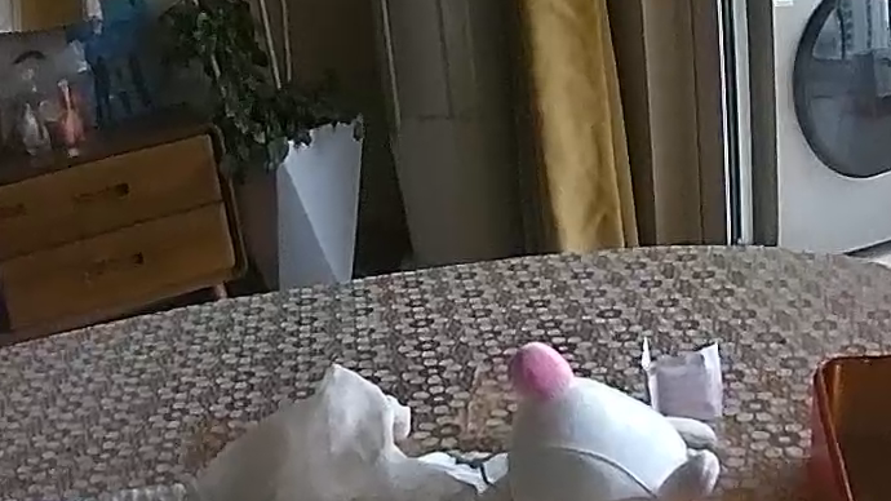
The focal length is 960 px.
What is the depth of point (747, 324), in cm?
70.3
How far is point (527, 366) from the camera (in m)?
0.439
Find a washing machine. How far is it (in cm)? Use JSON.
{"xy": [843, 62], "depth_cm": 195.0}
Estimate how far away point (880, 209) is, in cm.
212.9
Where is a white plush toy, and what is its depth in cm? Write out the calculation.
Location: (592, 447)
Endpoints: (512, 428), (713, 488)
Size in the image = sqrt((713 - 512)^2 + (488 - 428)^2) = 210 px
True size: about 9.8 cm
Distance from the camera = focal length * true size / size in the image = 960 * 9.8 / 210 = 44.8 cm
